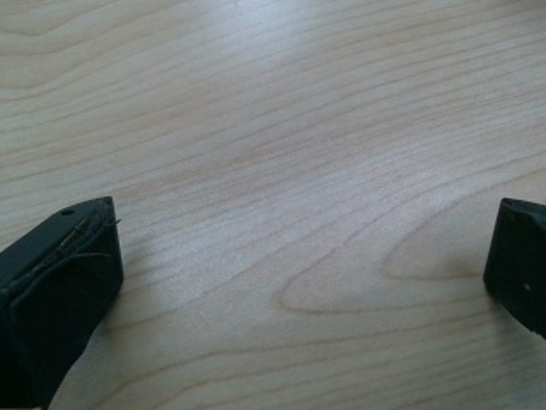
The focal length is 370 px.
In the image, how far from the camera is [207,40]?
129 mm

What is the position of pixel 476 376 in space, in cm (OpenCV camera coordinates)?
(4.7, 4.0, 8.6)

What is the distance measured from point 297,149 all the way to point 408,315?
0.178 feet

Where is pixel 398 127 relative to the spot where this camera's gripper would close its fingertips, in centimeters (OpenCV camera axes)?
(3.1, -3.0, 0.2)

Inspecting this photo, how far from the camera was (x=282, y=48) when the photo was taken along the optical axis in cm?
12.8

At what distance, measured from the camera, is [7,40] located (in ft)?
0.42

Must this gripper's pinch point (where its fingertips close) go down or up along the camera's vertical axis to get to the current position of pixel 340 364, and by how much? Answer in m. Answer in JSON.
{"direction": "down", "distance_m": 0.031}

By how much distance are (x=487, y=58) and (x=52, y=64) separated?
14.9 centimetres

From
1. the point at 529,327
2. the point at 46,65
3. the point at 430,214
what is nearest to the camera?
the point at 529,327

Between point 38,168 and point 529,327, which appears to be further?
point 38,168

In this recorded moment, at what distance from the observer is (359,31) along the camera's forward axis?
0.13m

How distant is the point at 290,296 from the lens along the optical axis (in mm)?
93

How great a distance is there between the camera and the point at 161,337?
0.09 meters

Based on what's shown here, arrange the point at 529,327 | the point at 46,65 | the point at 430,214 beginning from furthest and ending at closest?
the point at 46,65 > the point at 430,214 > the point at 529,327

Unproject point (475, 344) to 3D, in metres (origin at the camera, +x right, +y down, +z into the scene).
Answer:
(0.048, 0.033, 0.089)

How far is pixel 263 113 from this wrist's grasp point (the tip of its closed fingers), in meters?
0.04

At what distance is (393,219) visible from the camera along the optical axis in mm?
102

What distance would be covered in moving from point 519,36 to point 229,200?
0.12m

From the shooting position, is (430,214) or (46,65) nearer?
(430,214)

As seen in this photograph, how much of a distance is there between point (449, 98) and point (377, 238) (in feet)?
0.18

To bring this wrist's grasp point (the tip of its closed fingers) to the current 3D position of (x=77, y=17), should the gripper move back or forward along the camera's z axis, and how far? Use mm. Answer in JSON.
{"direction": "forward", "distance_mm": 21}

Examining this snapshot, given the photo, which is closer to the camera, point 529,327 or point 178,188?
point 529,327

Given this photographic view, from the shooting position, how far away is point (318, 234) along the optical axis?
10.0 cm

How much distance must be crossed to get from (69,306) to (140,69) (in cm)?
8.7

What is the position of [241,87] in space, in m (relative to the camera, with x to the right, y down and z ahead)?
(-0.010, -0.038, 0.121)

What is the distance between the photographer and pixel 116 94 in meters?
0.12

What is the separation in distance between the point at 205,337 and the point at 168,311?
11 millimetres
